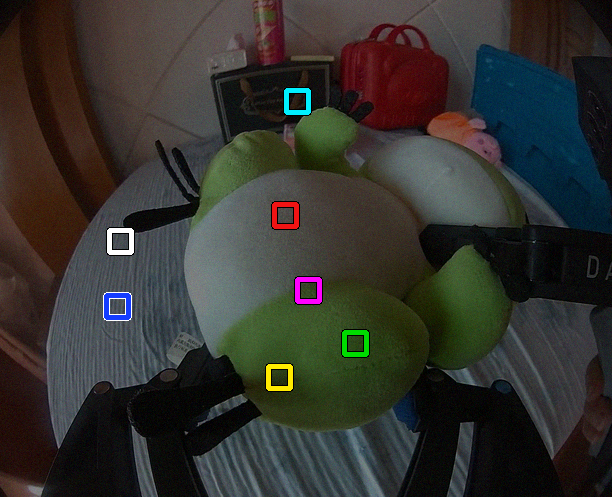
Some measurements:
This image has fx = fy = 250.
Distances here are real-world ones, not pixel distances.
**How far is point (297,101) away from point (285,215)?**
about 55.0 centimeters

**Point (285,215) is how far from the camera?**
about 8.3 centimeters

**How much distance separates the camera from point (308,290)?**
about 7.2 centimeters

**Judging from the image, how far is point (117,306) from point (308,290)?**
about 29.5 centimeters

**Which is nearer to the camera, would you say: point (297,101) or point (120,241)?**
point (120,241)

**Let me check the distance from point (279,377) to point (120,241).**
about 39.1 centimeters

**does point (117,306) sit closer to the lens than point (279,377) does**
no

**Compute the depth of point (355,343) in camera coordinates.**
about 6.3 centimeters

